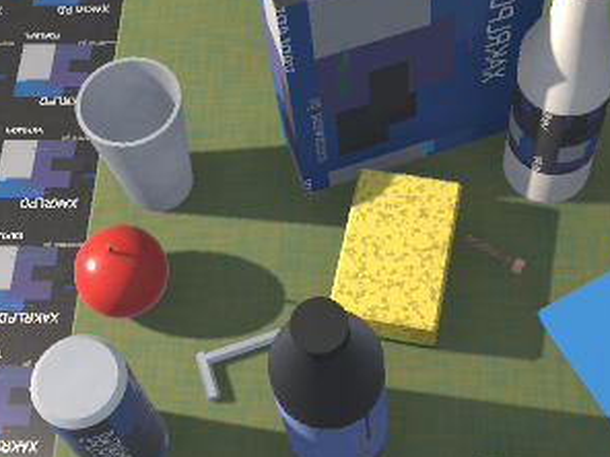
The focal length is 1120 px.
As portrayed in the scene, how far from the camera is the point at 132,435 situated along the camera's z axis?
0.65 m

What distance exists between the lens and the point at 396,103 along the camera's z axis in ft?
2.41

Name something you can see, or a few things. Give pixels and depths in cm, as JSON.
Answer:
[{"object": "sponge", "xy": [398, 254], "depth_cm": 73.8}, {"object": "box", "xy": [402, 21], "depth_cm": 65.6}]

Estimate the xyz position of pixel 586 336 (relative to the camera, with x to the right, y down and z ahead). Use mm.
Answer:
(183, 70, 738)

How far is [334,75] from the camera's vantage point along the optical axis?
68.3cm

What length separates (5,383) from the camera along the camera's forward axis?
1669 mm

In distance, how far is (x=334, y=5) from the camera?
62.2 cm

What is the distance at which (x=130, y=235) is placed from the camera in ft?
2.43

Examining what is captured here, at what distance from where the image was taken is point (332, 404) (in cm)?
59.5

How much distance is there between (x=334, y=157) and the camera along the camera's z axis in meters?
0.77

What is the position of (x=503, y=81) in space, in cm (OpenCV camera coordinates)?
(13.4, -9.9, 75.2)
